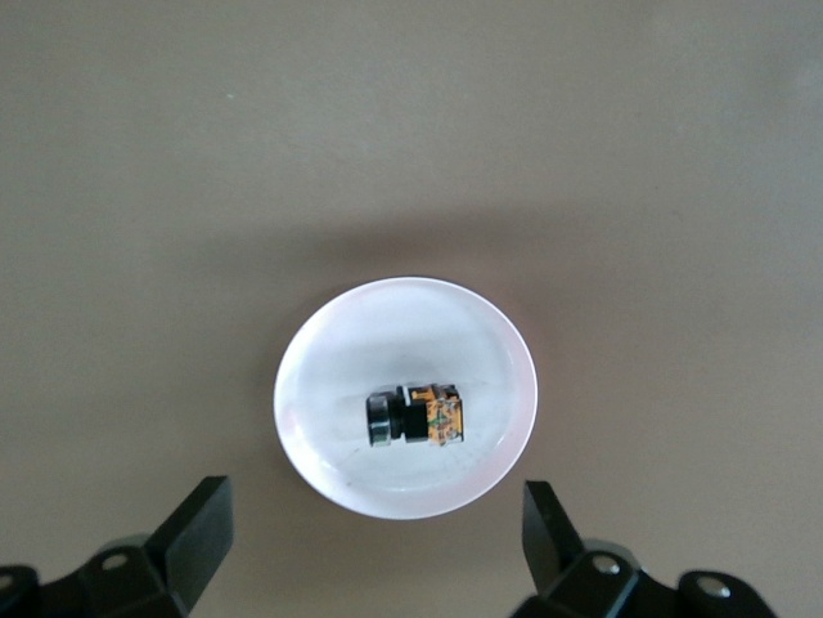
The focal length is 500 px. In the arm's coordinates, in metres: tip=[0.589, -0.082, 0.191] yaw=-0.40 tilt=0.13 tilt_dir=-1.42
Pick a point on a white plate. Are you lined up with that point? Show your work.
White plate: at (404, 331)
Going straight down, the gripper lands at: (377, 335)
Offset right in the picture ~ 0.019 m
Offset up in the picture ~ 0.003 m
Picture right, in the arm's axes = (cos(yaw), sin(yaw)) = (cos(-0.40), sin(-0.40)) = (0.921, -0.389)
Picture up, in the arm's axes = (-sin(yaw), cos(yaw)) = (0.389, 0.921)
Move = offset right * picture right + offset up * picture up = 0.019 * (0.921, -0.389) + 0.003 * (0.389, 0.921) = (0.019, -0.005) m
New position = tip + move = (0.589, -0.082) + (0.019, -0.005) = (0.608, -0.087) m
Distance to move = sqrt(0.019**2 + (-0.005)**2) = 0.01965 m
Lined up (within 0.02 m)? 0.01965 < 0.02, so yes
